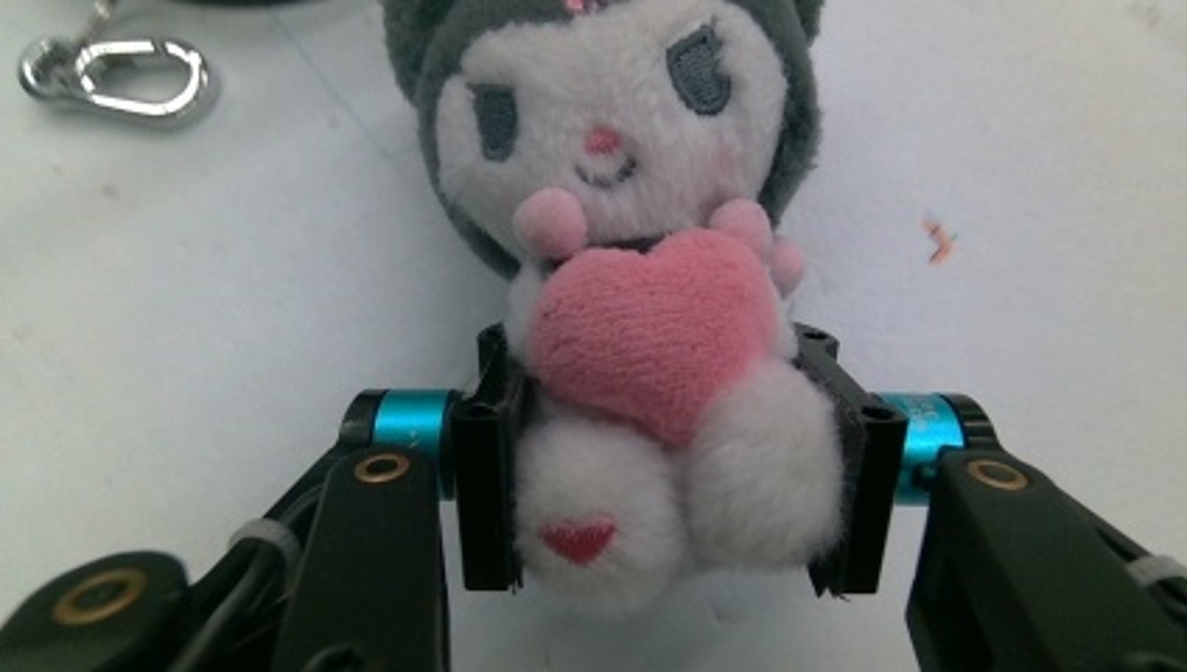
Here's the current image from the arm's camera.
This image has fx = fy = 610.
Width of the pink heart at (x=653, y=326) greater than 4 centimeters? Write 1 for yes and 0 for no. 0
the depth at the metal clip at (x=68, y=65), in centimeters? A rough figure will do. I'd estimate 16 centimeters.
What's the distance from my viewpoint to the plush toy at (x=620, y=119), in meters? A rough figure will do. Maybe 0.08 meters.
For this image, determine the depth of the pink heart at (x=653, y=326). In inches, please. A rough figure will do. The depth is 3 inches.
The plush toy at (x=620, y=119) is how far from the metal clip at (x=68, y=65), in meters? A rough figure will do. Estimated: 0.17 meters.
